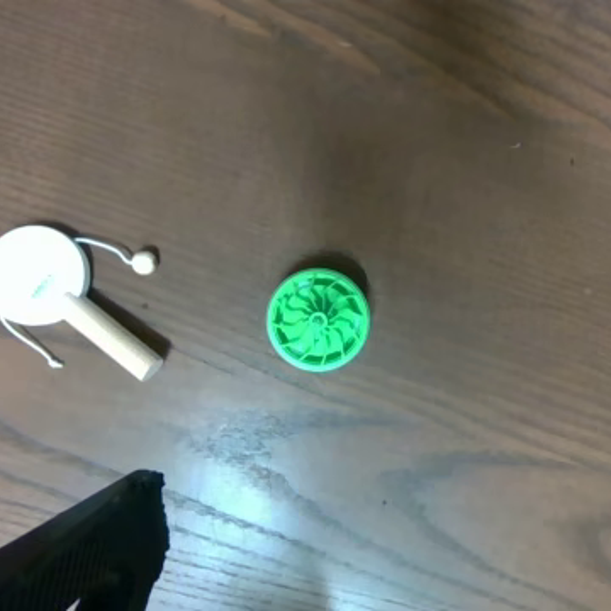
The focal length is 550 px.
**If this photo were rotated 180 degrees, would the wooden handle end up left of centre?**
no

**Taking x as the pixel column, increasing rightward, which object would argmax over x return: the wooden handle or the green round toy?**
the green round toy

